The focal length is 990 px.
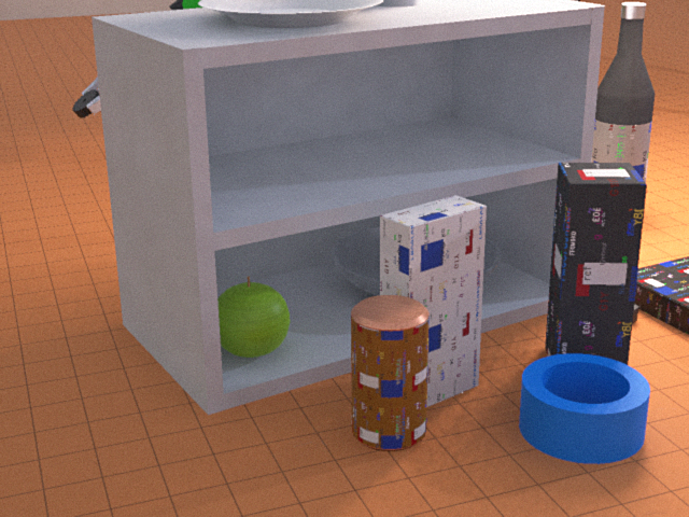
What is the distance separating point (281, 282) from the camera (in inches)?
45.67

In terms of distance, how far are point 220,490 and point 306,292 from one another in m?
0.37

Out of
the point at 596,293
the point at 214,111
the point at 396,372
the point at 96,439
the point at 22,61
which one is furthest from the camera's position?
the point at 22,61

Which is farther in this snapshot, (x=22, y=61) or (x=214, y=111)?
(x=22, y=61)

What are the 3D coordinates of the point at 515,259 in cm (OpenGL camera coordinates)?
(20.6, -0.1, -119.2)

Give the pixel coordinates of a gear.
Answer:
[84, 102]

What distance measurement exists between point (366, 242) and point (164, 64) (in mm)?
431

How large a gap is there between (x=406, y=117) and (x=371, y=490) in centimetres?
54.9

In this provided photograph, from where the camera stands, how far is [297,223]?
2.949 feet

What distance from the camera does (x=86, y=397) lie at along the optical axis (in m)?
0.94

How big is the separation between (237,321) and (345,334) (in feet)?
0.45

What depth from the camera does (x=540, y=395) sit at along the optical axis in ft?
2.76

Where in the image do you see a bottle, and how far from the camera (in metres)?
[626,99], 1.289 metres

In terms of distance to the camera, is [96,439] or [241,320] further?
[241,320]

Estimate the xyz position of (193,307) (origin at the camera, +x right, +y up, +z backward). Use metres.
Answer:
(-0.136, -0.044, -0.889)

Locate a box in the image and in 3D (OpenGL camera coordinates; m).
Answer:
(443, 281), at (0.088, -0.021, -0.884)

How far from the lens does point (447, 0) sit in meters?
1.07

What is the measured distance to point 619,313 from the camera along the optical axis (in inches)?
36.89

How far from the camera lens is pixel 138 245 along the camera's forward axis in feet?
3.25

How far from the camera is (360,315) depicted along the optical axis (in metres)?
0.82
